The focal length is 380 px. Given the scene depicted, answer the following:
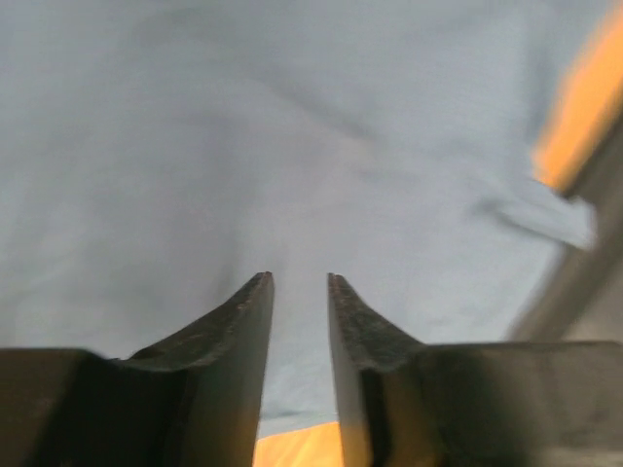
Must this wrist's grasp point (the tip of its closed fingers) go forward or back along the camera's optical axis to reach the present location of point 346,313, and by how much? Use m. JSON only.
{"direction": "back", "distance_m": 0.050}

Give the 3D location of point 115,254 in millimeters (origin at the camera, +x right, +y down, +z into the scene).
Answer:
(-99, 8, 189)

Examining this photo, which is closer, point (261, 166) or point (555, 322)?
point (261, 166)

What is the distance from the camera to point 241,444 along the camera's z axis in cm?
8.5

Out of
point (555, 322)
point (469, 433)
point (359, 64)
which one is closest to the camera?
point (469, 433)

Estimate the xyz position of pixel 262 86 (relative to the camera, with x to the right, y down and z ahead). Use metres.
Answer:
(-0.025, -0.072, 0.180)

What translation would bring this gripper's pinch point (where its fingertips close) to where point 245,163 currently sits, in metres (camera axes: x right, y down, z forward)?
(-0.029, -0.054, 0.043)

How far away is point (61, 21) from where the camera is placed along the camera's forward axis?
14.6 centimetres

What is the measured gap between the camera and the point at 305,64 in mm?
182

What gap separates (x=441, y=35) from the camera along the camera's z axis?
200mm

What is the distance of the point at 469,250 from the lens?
0.913 feet

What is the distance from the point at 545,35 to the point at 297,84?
155mm

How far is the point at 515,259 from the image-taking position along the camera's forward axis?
0.974 ft

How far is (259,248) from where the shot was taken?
0.22m

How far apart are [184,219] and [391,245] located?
0.13 m

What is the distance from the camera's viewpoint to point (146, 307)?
208 millimetres

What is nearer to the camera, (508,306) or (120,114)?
(120,114)

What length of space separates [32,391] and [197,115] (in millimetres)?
163

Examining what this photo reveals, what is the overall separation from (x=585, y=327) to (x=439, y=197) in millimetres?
261

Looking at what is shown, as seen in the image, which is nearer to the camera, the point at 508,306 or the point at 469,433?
the point at 469,433

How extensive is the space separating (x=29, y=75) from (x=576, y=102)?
0.31m

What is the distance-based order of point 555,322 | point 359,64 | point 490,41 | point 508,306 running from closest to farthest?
point 359,64 → point 490,41 → point 508,306 → point 555,322

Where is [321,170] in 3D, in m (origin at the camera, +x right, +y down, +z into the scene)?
(0.004, -0.037, 0.208)

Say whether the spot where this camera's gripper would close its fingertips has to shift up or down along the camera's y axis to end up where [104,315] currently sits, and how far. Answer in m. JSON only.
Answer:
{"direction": "down", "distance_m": 0.025}

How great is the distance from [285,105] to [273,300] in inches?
3.84

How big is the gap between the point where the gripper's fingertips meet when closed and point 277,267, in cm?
7.8

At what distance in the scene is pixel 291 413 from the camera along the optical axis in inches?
11.31
